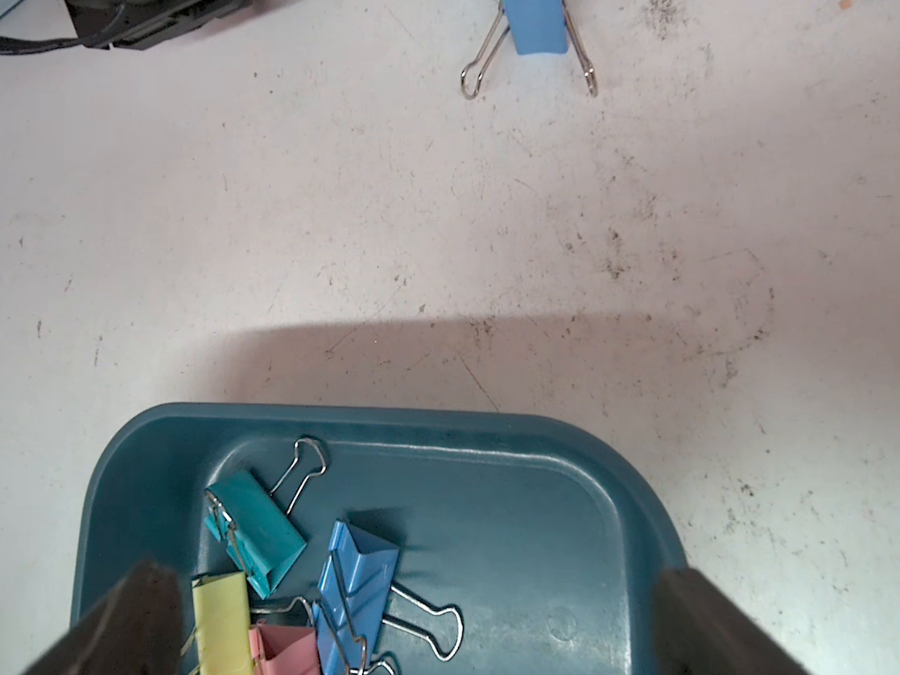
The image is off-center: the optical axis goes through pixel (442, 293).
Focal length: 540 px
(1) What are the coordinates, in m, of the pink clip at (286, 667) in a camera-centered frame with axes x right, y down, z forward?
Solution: (-0.064, 0.159, 0.247)
